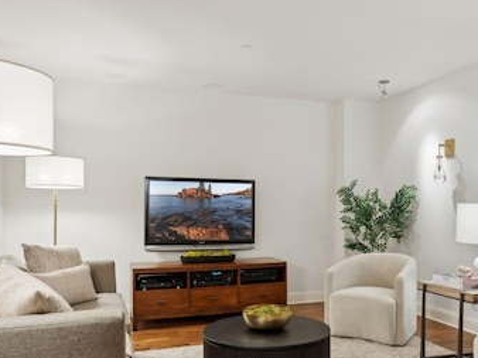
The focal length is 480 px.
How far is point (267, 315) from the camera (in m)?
3.201
